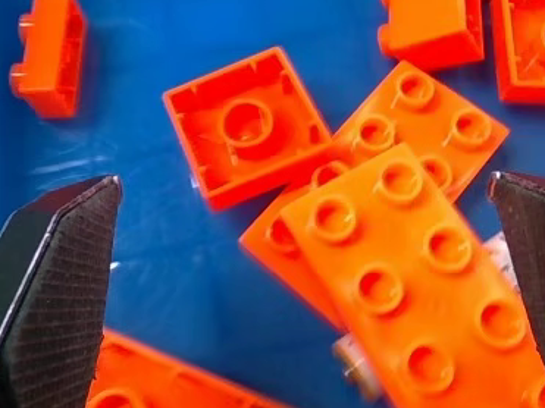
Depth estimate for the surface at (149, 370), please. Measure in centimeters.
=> ~12.3 cm
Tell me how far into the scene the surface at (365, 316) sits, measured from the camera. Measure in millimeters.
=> ~118 mm
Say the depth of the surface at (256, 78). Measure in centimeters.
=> ~14.6 cm
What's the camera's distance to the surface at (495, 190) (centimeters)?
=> ~10.3 cm
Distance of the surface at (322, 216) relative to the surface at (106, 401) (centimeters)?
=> ~5.8 cm
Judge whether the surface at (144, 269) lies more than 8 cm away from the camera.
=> Yes
